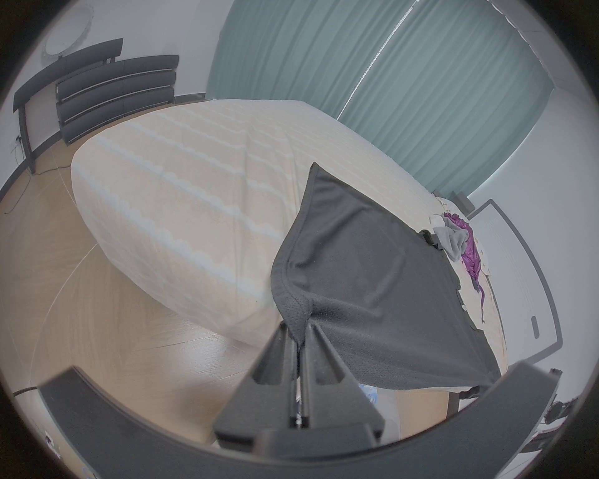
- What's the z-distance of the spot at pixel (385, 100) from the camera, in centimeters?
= 106
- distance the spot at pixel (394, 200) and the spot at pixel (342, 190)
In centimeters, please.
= 30
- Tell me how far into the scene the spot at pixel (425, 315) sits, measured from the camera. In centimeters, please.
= 24
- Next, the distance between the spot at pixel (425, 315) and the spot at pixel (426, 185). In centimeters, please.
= 186
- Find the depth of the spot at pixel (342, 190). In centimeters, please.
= 35
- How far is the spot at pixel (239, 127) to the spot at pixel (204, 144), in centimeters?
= 15
